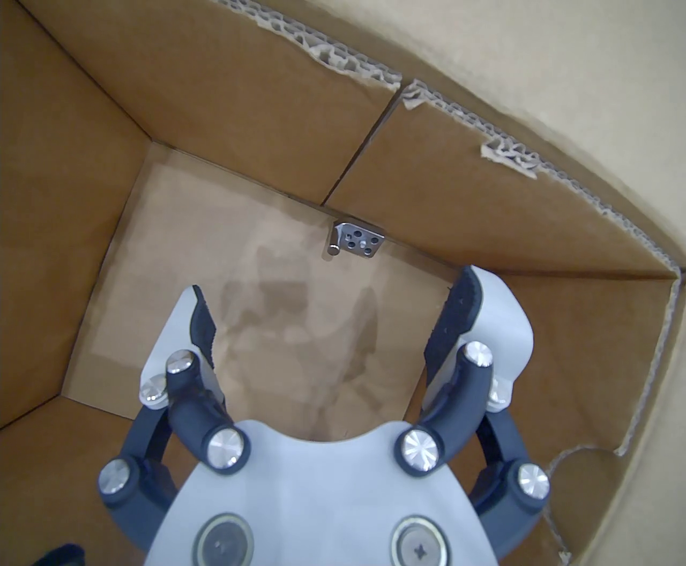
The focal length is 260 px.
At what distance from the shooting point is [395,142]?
0.314 ft

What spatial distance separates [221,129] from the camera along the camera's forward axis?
0.450ft

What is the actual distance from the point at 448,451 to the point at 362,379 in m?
0.179

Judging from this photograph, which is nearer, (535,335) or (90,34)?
(90,34)

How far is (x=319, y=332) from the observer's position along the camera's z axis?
0.733 ft

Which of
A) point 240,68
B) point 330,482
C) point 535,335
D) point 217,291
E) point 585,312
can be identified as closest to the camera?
point 330,482

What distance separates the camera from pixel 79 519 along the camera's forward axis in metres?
0.115

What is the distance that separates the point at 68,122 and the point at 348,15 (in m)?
0.147

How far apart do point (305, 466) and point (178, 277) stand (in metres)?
0.189

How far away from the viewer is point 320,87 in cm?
8.1

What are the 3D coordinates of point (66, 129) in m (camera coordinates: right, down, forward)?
(-0.133, -0.072, 0.117)

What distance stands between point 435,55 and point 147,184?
211 millimetres

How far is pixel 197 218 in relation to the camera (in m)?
0.202

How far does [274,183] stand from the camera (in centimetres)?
19.6

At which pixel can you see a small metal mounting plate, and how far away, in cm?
[356, 242], 21.1 cm

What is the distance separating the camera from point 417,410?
9.22 inches

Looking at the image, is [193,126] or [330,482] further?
[193,126]

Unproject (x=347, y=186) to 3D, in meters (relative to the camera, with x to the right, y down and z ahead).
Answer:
(0.008, -0.052, 0.153)
